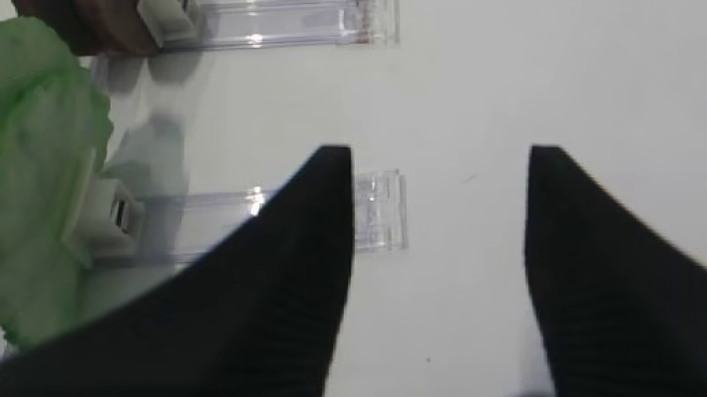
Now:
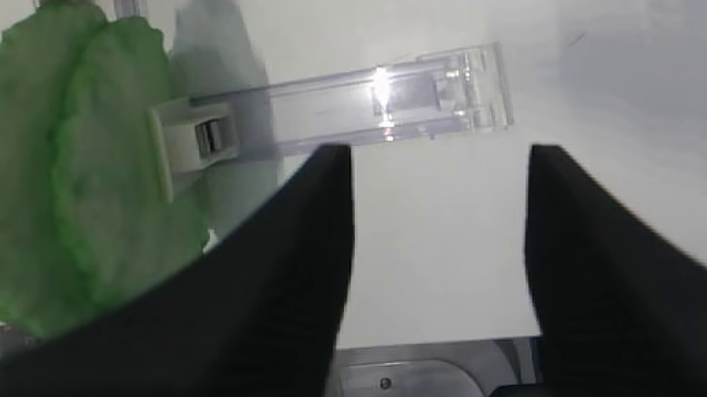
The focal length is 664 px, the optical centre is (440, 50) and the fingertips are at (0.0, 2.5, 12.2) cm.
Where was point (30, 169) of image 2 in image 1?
out of view
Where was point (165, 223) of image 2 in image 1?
[48, 263]
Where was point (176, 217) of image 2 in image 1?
[59, 270]
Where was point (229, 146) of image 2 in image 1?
[132, 238]
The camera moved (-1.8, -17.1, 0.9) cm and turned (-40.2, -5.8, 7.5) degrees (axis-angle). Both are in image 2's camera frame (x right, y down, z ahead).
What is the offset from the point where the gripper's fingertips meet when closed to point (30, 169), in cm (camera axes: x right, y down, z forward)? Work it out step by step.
Match in image 1: out of view, so can't triangulate
Estimated depth ≈ 21.3 cm
Right of the camera ≈ -13.0 cm
Down from the camera ≈ 3.8 cm
From the fingertips = (right, down, depth) − fingertips = (-13.0, 3.8, 21.3) − (0.0, 2.5, 12.2) = (-13.0, 1.3, 9.1) cm
If I closed now, would that point be between the fingertips? no
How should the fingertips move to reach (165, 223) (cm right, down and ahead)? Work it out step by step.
Match in image 1: (48, 263)
Lens distortion: small
With the camera's turn undone = (48, 263) rotated by (40.2, 5.8, -7.5) degrees = (132, -176)
Parallax in y = -176 − 223 = -399 px
Pixels from centre = -176 − 50 = -226 px
Depth = (focal length × move down − pixels from centre × move ahead) ÷ parallax = (664 × (-17.1) − (-226) × 0.9) ÷ (-399) = (-11354.4 − (-203.4)) ÷ (-399) = -11151 ÷ (-399) = 27.9 cm
Right of the camera ≈ -11.4 cm
Down from the camera ≈ 7.1 cm
From the fingertips = (right, down, depth) − fingertips = (-11.4, 7.1, 27.9) − (0.0, 2.5, 12.2) = (-11.4, 4.6, 15.7) cm
If I closed now, would that point be between the fingertips? no
